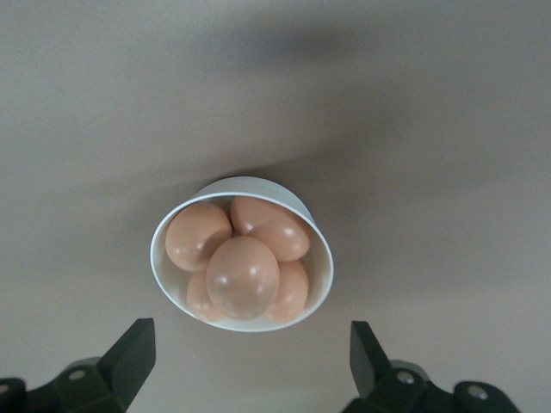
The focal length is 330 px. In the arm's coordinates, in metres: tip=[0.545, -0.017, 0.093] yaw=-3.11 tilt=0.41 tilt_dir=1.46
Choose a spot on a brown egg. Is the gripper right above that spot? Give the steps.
Brown egg: at (242, 270)
Where the gripper would land: (260, 289)
Error right in the picture ~ -0.011 m
Error up in the picture ~ 0.011 m
Picture right, in the arm's axes = (cos(yaw), sin(yaw)) = (cos(-3.11), sin(-3.11)) = (-1.000, -0.032)
Picture up, in the arm's axes = (-sin(yaw), cos(yaw)) = (0.032, -1.000)
Move = error right * picture right + error up * picture up = -0.011 * (-1.000, -0.032) + 0.011 * (0.032, -1.000) = (0.011, -0.011) m
Goal = tip + move = (0.545, -0.017) + (0.011, -0.011) = (0.556, -0.028) m
Length of the move = sqrt(0.011**2 + (-0.011)**2) = 0.016 m
Lined up (within 0.02 m)? 0.016 < 0.02, so yes
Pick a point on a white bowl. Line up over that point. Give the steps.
White bowl: at (173, 279)
Where the gripper would land: (260, 289)
Error right in the picture ~ -0.067 m
Error up in the picture ~ -0.028 m, ignoring height (the point only appears above the landing spot because of the viewpoint)
Picture right, in the arm's axes = (cos(yaw), sin(yaw)) = (cos(-3.11), sin(-3.11)) = (-1.000, -0.032)
Picture up, in the arm's axes = (-sin(yaw), cos(yaw)) = (0.032, -1.000)
Move = error right * picture right + error up * picture up = -0.067 * (-1.000, -0.032) + (-0.028) * (0.032, -1.000) = (0.066, 0.030) m
Goal = tip + move = (0.545, -0.017) + (0.066, 0.030) = (0.611, 0.013) m
Length of the move = sqrt(0.066**2 + 0.030**2) = 0.072 m
Lined up already (within 0.02 m)? 0.072 >= 0.02, so no
